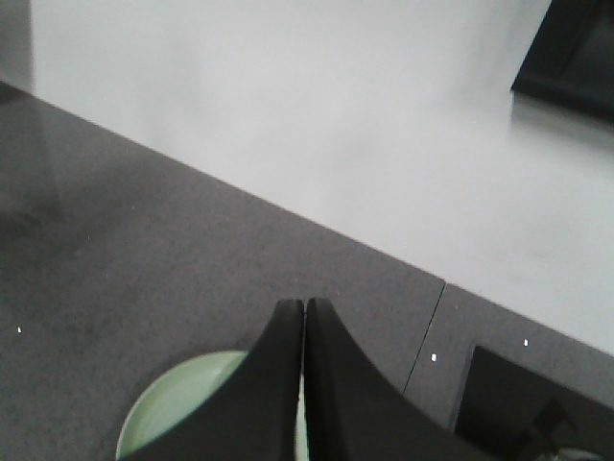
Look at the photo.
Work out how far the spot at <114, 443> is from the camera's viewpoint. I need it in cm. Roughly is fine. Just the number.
43
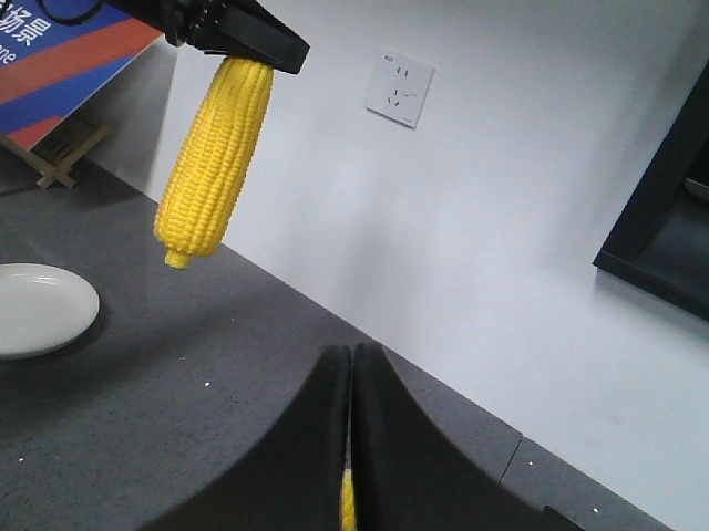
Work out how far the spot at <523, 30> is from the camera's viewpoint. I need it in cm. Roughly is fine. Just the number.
67
